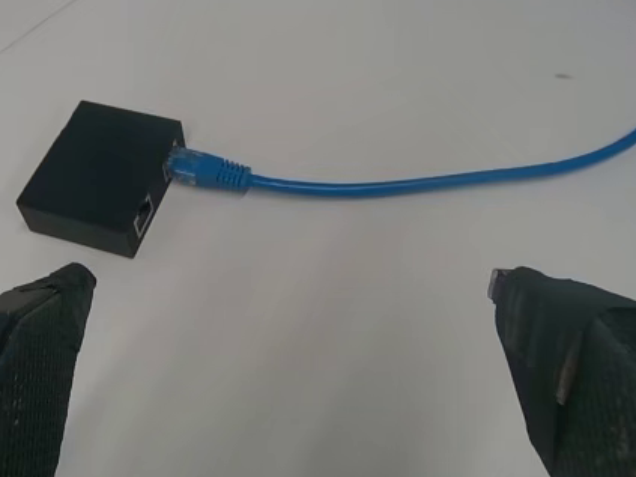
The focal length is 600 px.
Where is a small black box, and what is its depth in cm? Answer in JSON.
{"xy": [95, 190], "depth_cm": 20.7}
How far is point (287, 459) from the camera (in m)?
0.162
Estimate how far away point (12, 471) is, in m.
0.069
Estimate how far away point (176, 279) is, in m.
0.197
